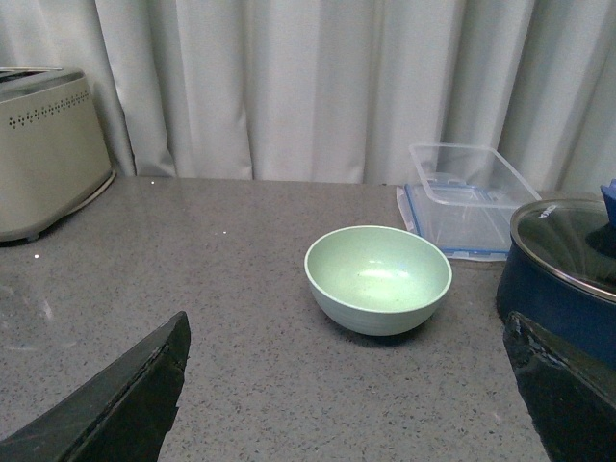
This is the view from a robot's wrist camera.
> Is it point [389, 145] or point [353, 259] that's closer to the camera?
point [353, 259]
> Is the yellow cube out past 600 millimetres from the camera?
Not in this picture.
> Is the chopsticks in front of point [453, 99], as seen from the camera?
Chopsticks not visible.
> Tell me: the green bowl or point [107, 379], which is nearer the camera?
point [107, 379]
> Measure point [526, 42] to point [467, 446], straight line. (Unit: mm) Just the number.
571
